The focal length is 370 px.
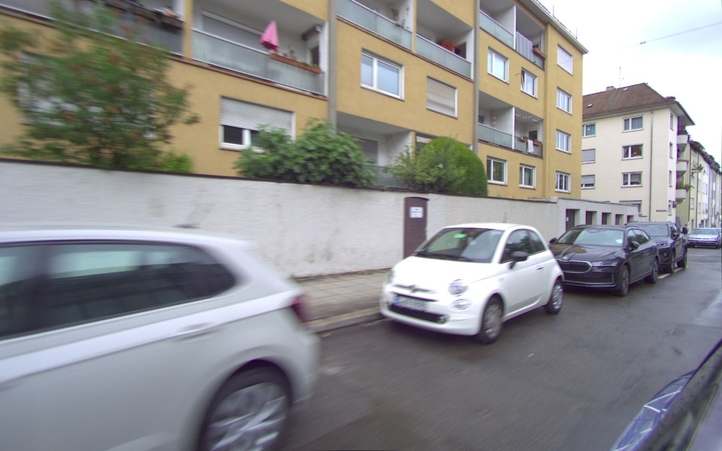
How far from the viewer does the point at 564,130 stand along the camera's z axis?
87.3 ft

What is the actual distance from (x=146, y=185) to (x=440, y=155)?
8.25 metres

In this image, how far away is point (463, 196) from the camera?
12.4 m

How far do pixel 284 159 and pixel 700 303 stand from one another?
28.0ft

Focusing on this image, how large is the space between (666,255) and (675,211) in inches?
1475

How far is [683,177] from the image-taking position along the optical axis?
4566 centimetres

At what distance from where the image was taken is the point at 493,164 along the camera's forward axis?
20.3 metres

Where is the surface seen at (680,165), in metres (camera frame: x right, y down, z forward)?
(35.61, -5.93, 40.99)

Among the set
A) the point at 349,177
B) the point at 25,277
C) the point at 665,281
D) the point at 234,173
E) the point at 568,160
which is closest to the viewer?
the point at 25,277

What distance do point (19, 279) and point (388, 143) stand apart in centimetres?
1501

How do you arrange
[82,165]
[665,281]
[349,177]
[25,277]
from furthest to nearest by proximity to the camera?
[665,281]
[349,177]
[82,165]
[25,277]

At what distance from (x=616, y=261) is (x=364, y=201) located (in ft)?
18.3

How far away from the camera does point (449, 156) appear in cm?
1169

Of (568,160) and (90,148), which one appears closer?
(90,148)

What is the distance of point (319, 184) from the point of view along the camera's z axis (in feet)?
27.5

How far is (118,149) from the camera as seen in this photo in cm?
589

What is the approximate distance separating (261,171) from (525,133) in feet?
76.0

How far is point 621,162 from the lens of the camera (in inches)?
1615

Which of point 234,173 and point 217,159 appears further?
point 217,159

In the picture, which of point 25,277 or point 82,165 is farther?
point 82,165

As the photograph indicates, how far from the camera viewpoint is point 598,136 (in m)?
42.6

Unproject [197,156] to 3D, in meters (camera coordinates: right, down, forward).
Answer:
(-4.15, -1.63, 9.77)

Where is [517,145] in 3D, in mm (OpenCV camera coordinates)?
(9587, -4324, 22155)
